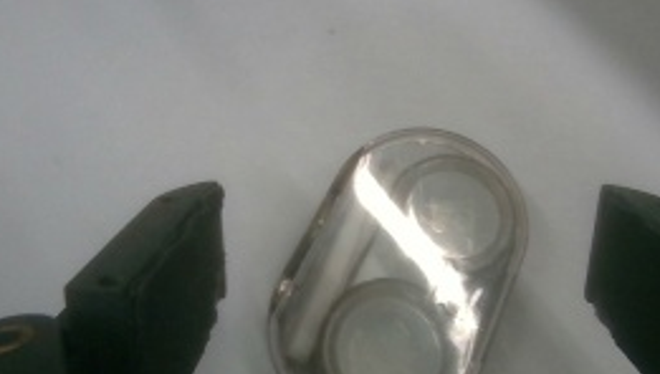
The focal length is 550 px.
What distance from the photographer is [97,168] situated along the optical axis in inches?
5.18

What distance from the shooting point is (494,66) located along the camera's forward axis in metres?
0.143

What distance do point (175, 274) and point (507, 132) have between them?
9.1 centimetres

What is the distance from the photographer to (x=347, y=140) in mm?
134

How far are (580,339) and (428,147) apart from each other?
0.171 ft

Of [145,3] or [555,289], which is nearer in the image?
[555,289]

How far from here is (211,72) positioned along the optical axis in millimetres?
142

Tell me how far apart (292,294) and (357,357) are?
0.017 meters

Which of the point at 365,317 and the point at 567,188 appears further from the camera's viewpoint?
the point at 567,188

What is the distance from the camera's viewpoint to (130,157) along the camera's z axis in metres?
0.133

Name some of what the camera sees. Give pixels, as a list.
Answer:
- clear case (400, 281)

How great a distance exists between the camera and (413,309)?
103mm

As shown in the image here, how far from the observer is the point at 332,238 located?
108 millimetres

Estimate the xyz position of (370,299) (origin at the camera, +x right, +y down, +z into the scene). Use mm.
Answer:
(8, 21, 102)

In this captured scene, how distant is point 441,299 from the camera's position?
103mm

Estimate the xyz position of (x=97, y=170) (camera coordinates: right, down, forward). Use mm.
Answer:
(-55, -4, 131)

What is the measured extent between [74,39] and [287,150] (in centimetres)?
6.6
